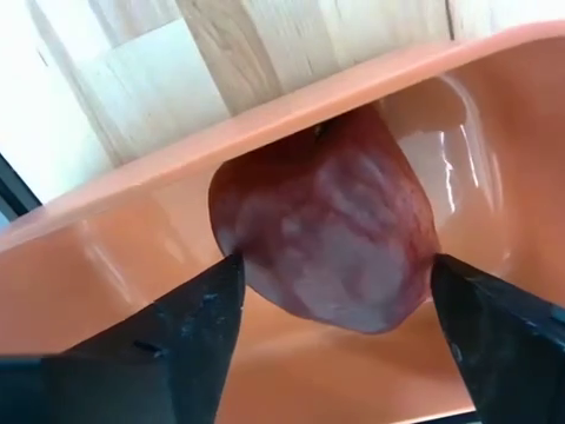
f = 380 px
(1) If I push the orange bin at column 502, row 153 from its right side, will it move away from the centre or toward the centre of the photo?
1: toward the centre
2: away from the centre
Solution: 1: toward the centre
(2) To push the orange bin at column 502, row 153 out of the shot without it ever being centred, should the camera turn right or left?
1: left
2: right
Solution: 1: left
